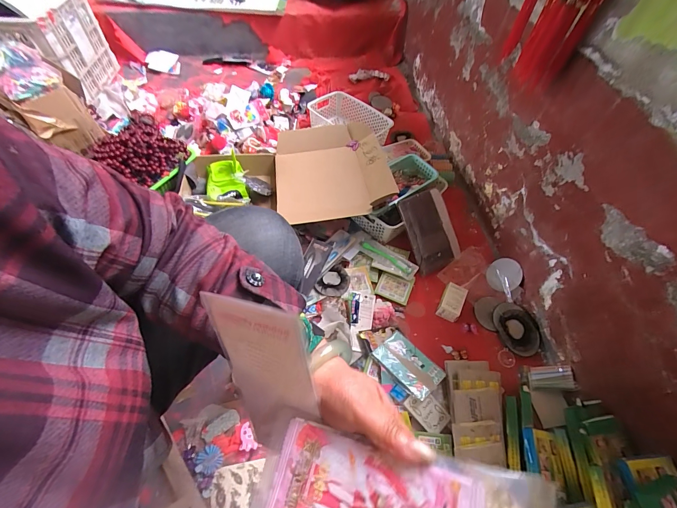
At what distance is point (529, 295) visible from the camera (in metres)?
0.839

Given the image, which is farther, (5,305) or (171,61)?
(171,61)

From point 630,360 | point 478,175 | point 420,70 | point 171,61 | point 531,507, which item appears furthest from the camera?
point 171,61

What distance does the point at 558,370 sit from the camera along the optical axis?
74.1cm

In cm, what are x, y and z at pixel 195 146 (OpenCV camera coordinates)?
(-53.0, -39.9, 118.9)

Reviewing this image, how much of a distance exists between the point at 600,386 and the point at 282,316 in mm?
771

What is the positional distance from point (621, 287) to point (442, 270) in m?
0.391

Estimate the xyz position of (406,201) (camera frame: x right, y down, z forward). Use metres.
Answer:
(0.188, -0.145, 0.887)

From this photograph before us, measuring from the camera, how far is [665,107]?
0.498m

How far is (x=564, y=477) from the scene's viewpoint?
0.590m

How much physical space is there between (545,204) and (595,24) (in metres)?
0.347

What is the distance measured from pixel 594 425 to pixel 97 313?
801 millimetres

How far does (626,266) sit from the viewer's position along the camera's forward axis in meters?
0.583

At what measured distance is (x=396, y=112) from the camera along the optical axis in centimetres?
133.8

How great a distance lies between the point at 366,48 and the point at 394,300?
4.355 feet

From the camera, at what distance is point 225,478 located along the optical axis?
0.627 metres

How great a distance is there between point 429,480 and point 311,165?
3.244 feet

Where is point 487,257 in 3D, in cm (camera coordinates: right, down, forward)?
(44.3, 1.2, 95.3)

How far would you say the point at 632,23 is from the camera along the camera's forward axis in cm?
53.2

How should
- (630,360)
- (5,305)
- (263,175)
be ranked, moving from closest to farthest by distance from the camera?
(5,305) < (630,360) < (263,175)

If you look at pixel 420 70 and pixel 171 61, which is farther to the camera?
pixel 171 61

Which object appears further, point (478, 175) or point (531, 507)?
point (478, 175)

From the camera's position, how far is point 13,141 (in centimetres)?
19.2
